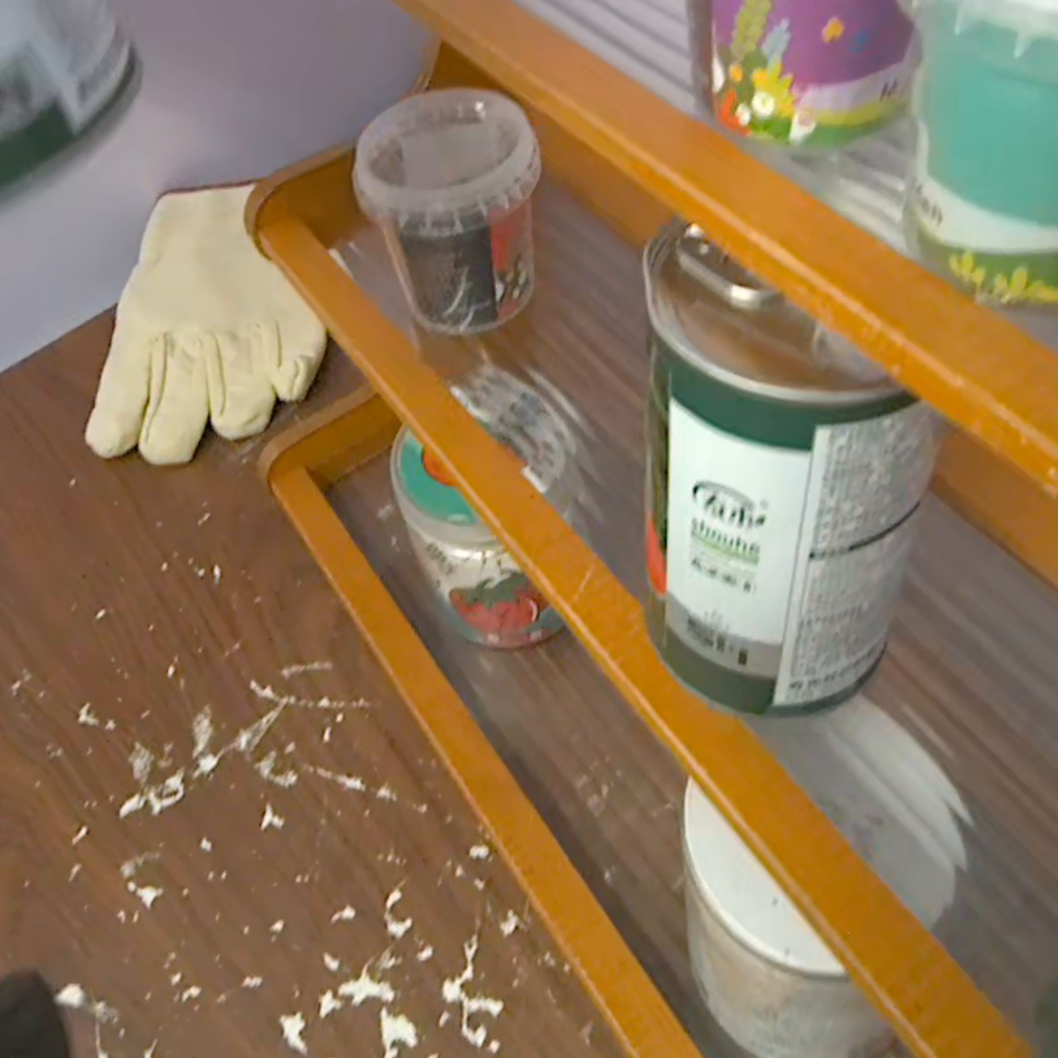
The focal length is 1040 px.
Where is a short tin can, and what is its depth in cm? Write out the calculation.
Position in the image: (788, 438)
Edges: (648, 468), (932, 467)
Size in the image = √((932 - 648)² + (468 - 467)²) = 284 px
Real size ≈ 6.5 cm
Depth = focal length · real size / size in the image = 1040 · 6.5 / 284 = 23.8 cm
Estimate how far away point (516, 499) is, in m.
0.36
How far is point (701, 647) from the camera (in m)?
0.29
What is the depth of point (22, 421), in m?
0.65
